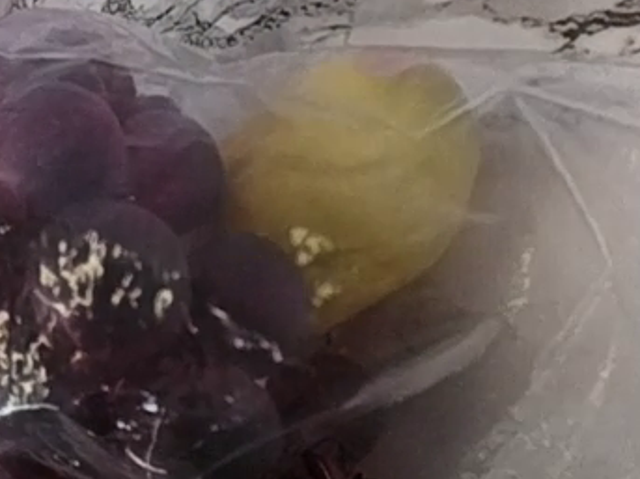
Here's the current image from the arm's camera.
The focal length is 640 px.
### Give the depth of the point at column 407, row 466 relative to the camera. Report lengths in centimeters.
12.3cm

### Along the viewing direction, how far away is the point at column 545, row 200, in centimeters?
11.3cm

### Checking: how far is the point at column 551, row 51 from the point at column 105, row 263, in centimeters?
9.0cm

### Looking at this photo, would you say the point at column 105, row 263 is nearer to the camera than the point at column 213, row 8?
yes

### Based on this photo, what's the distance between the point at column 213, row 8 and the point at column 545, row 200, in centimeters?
14.0cm

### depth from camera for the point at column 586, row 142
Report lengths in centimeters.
10.8cm

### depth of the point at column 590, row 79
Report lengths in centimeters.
10.8cm

